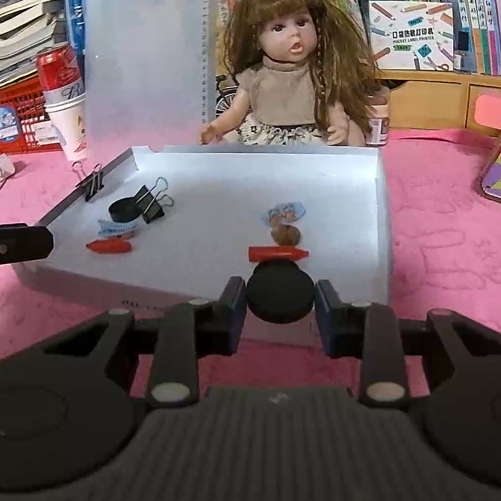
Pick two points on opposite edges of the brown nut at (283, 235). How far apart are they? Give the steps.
Physical size ≈ 2.4 cm
Edges: (271, 235), (301, 235)
Size in the image = 301 - 271 = 30 px
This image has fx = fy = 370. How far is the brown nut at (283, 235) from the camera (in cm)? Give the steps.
Depth = focal length · physical size / size in the image = 370 · 2.4 / 30 = 29.6 cm
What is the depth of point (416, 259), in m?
0.273
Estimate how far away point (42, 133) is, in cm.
56.8
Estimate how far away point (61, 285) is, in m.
0.240
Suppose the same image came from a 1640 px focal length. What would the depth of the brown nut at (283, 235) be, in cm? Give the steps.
Depth = focal length · physical size / size in the image = 1640 · 2.4 / 30 = 131.2 cm
